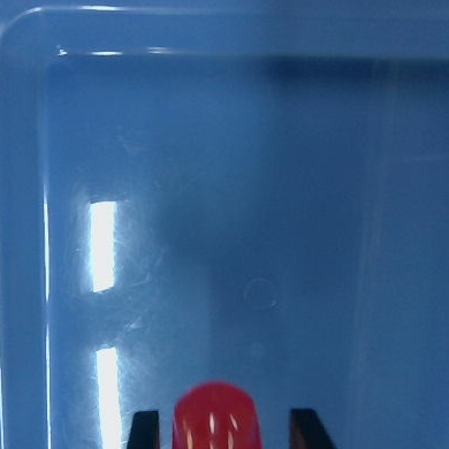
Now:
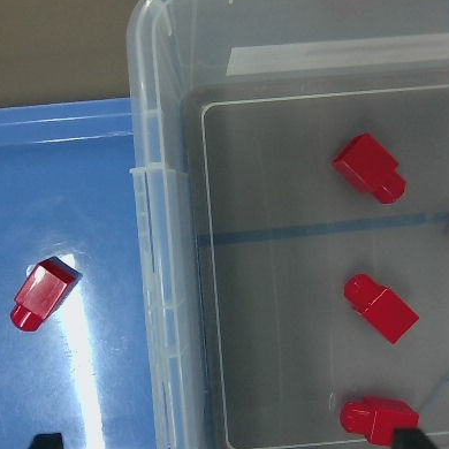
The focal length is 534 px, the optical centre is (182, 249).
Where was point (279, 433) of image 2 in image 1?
out of view
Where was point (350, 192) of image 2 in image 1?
out of view
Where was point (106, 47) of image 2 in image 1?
out of view
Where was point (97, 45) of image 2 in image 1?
out of view
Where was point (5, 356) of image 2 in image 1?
hidden
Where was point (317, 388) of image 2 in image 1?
out of view
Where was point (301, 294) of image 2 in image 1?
out of view
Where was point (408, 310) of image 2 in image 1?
out of view
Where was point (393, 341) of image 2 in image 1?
out of view
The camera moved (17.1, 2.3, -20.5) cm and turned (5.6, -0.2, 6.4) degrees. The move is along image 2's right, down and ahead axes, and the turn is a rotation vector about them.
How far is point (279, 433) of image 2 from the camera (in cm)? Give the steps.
In image 1: out of view, so can't triangulate
Depth: about 47.7 cm
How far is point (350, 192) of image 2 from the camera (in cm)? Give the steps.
In image 1: out of view, so can't triangulate
Depth: about 45.9 cm
